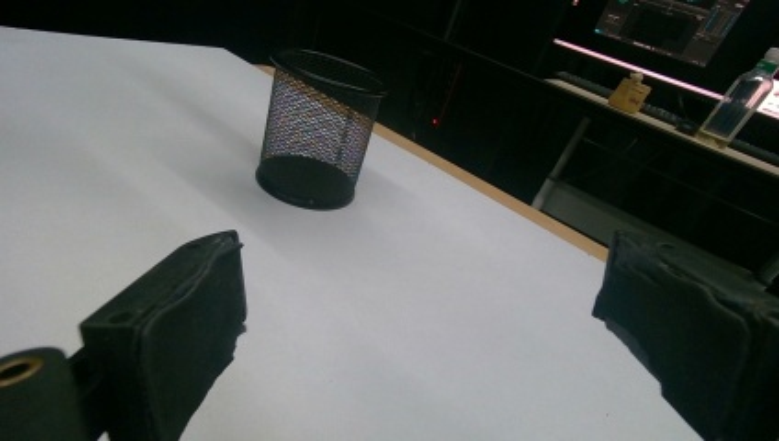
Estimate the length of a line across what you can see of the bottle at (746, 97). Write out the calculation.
Actual size: about 8.0 cm
Edges: (732, 87), (758, 107)
Apparent size = sqrt((758 - 732)^2 + (107 - 87)^2) = 33 px
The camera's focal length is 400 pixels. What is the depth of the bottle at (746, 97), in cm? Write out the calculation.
Depth = focal length * actual size / apparent size = 400 * 8.0 / 33 = 97.0 cm
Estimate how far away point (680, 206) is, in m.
1.466
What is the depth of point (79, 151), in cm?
27.8
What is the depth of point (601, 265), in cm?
38.7
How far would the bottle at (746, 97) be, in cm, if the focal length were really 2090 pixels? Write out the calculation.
Depth = focal length * actual size / apparent size = 2090 * 8.0 / 33 = 506.7 cm
